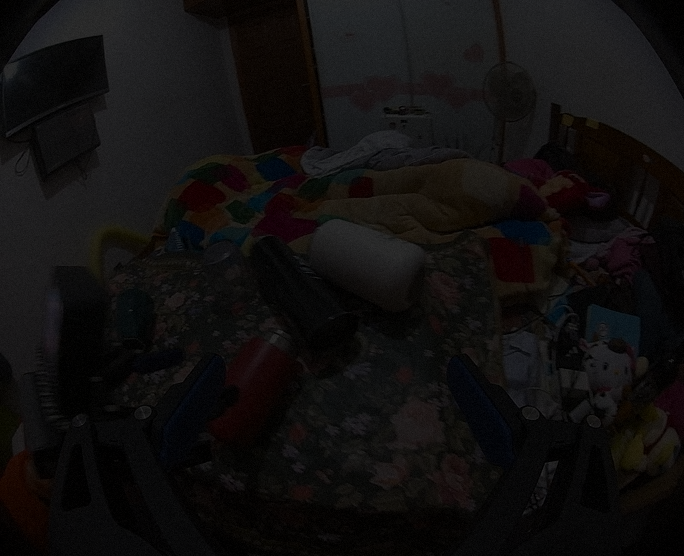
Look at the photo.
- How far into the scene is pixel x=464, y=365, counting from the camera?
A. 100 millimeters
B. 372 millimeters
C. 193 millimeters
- A
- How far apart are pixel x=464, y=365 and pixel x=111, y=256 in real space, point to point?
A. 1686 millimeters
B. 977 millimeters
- A
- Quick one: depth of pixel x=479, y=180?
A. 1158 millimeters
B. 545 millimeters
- B
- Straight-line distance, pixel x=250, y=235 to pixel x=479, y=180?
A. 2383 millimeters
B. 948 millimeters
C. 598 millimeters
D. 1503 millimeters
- C
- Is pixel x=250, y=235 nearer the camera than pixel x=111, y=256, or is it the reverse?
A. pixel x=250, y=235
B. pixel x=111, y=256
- A
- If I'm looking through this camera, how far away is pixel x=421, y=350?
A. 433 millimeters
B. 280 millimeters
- B
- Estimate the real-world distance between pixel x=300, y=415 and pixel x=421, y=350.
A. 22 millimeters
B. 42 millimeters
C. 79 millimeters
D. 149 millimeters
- D
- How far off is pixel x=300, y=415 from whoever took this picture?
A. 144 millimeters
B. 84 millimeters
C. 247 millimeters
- C
